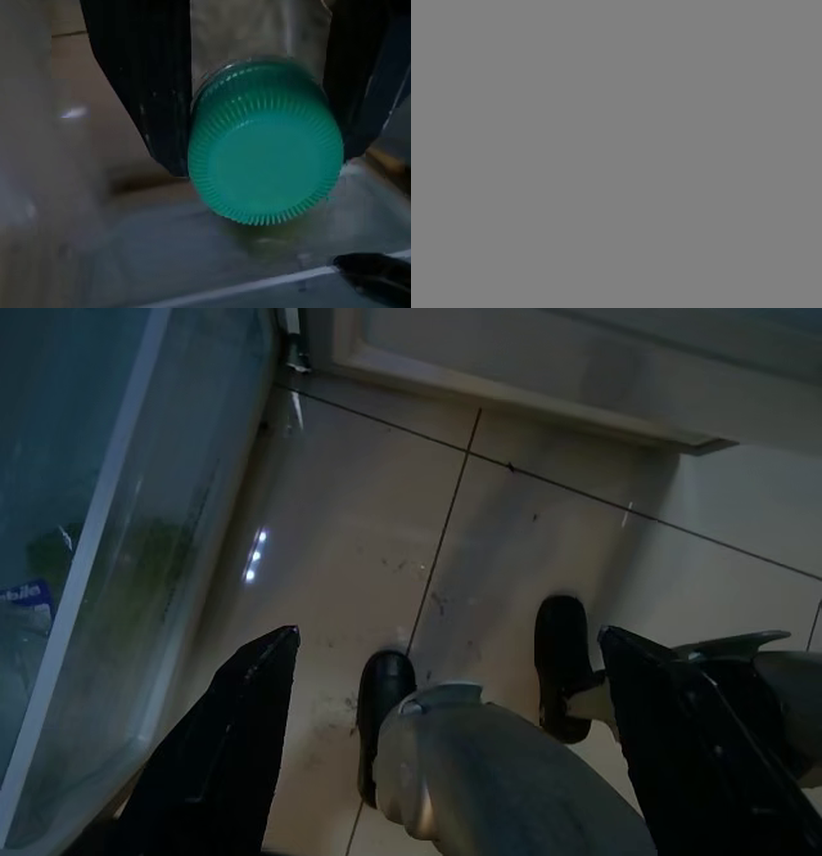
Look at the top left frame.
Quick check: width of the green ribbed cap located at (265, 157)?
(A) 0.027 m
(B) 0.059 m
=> A
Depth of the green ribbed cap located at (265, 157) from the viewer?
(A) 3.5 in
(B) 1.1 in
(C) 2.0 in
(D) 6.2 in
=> A
